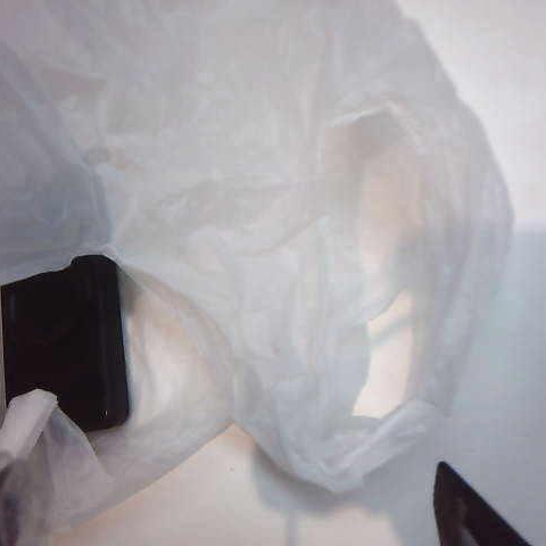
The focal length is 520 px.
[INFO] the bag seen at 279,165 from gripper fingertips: 18.7 cm
